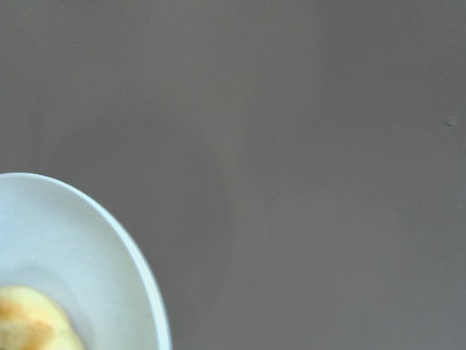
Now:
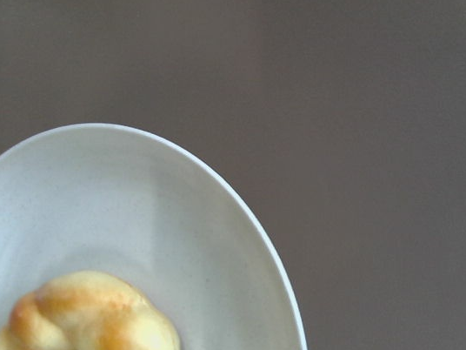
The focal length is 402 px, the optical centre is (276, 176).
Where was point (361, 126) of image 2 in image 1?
[297, 181]
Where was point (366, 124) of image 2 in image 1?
[301, 180]
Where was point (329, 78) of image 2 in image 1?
[279, 134]
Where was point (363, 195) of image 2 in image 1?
[288, 240]
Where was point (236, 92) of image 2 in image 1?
[201, 128]
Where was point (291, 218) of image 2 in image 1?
[226, 246]
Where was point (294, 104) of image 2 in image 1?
[247, 149]
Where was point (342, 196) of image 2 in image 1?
[270, 236]
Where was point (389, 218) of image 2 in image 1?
[305, 264]
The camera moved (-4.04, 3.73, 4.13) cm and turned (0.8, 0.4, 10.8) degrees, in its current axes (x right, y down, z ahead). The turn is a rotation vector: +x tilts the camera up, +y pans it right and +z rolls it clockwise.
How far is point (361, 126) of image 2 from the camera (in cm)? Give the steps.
Match in image 1: (297, 181)
Lens distortion: small
Without the rotation = (297, 181) rotated by (-0.8, -0.4, -10.8) degrees = (295, 183)
Shift in x = 295 − 361 = -66 px
Pixels from centre = 295 − 276 = 19 px
Depth = (focal length × move right − pixels from centre × move ahead) / shift = (402 × (-4.04) − 19 × 4.13) / (-66) = (-1624.08 − 78.47) / (-66) = -1702.55 / (-66) = 25.8 cm
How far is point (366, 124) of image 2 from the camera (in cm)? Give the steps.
Match in image 1: (301, 180)
Lens distortion: small
Without the rotation = (301, 180) rotated by (-0.8, -0.4, -10.8) degrees = (299, 181)
Shift in x = 299 − 366 = -67 px
Pixels from centre = 299 − 276 = 23 px
Depth = (focal length × move right − pixels from centre × move ahead) / shift = (402 × (-4.04) − 23 × 4.13) / (-67) = (-1624.08 − 94.99) / (-67) = -1719.07 / (-67) = 25.7 cm
